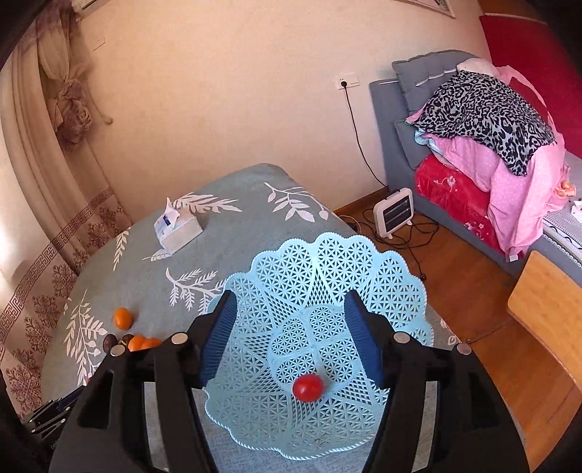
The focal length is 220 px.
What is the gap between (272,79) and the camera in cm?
101.1

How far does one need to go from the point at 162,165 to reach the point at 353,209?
1.30 meters

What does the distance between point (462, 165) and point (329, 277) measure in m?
1.15

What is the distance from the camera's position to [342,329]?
209mm

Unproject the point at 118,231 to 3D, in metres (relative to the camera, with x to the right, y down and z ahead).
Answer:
(-0.965, -0.041, 1.009)

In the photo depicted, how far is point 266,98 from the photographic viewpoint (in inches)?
41.55

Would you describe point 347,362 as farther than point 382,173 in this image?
No

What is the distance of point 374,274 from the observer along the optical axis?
0.21 meters

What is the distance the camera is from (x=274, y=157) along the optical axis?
124.7 centimetres

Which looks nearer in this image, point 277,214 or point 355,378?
point 355,378

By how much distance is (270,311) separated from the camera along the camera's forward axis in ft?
0.83

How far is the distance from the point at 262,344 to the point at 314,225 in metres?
0.20

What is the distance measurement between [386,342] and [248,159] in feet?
4.13

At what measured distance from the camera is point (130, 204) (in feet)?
3.52

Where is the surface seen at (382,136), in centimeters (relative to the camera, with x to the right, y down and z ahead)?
(65.0, -70.5, 134.3)

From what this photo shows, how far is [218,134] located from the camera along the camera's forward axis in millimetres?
1078

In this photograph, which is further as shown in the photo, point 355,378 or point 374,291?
point 374,291

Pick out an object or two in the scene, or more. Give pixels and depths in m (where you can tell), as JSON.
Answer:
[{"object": "small heater", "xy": [395, 213], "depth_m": 1.245}, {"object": "light blue lattice basket", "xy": [364, 262], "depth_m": 0.218}, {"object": "wooden stool", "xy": [549, 302]}]
